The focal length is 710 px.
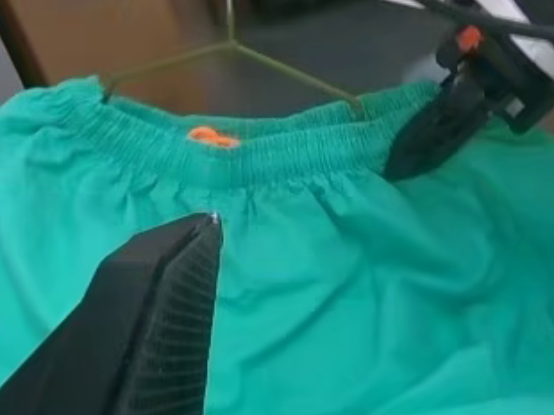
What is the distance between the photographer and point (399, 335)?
32.9 cm

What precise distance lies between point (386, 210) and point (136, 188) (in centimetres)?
12.5

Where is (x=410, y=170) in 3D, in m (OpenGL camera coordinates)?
(0.068, 0.019, -0.354)

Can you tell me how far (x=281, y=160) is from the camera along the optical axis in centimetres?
36.4

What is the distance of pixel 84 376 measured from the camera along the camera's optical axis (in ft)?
0.224

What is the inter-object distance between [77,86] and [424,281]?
204mm

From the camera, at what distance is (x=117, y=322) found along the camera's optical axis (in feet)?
0.243

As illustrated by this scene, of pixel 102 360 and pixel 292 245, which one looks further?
pixel 292 245

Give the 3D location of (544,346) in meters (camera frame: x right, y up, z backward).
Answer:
(0.122, -0.063, -0.314)

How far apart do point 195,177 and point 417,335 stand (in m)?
0.134

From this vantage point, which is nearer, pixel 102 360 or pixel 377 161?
pixel 102 360

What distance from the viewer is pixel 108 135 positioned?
0.363 metres

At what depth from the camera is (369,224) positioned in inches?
13.88

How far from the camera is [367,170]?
1.206 feet

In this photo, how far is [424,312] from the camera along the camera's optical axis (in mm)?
338

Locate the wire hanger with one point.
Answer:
[227,8]

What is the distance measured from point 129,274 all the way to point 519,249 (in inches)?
11.90
